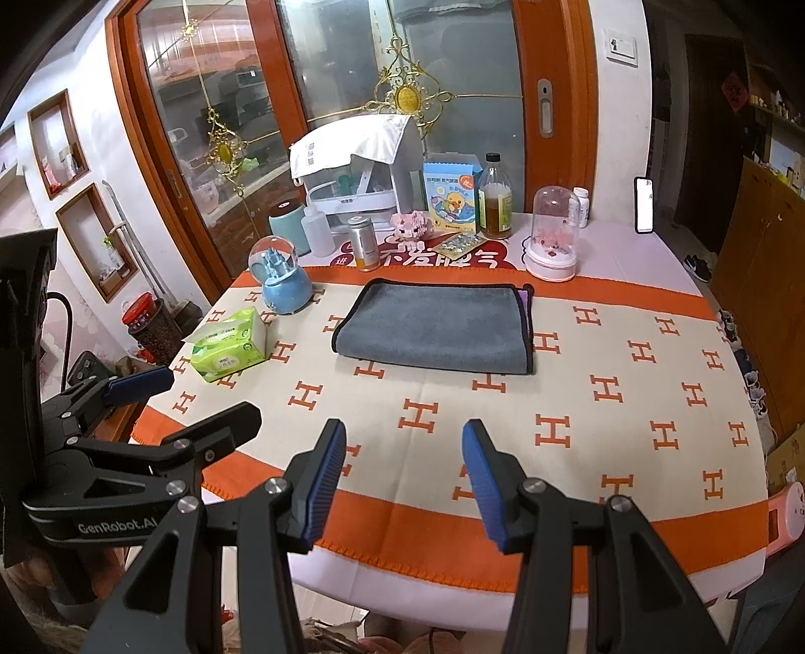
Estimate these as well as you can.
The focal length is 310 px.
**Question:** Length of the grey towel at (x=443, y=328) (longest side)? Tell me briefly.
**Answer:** Around 30.4 cm long.

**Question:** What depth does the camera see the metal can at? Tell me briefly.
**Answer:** 57.4 cm from the camera.

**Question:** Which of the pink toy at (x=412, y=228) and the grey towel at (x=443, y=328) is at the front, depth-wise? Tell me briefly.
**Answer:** Going with the grey towel.

